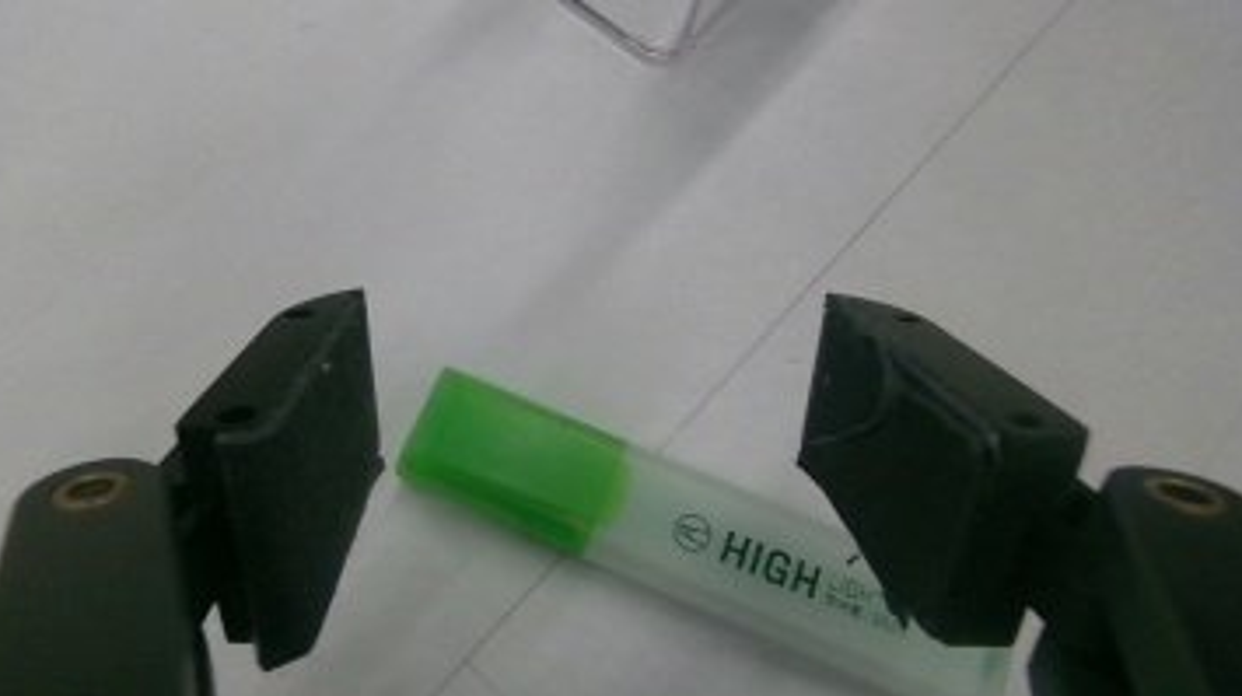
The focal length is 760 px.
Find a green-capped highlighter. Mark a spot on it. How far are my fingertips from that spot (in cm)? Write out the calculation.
Where the fingertips would meet: pixel (576, 387), depth ≈ 10.8 cm
Green-capped highlighter: pixel (589, 494), depth ≈ 14.2 cm
Ahead = object depth - fingertip depth = 14.2 - 10.8 = 3.4 cm
Right of the fingertips ≈ 0.4 cm
Down from the fingertips ≈ 1.9 cm
Straight-line distance = sqrt(ahead^2 + right^2 + down^2) = sqrt(3.4^2 + 0.4^2 + 1.9^2) = 3.9 cm
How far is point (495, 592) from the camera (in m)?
0.149
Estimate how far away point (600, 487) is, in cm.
14.3
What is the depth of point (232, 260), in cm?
16.5
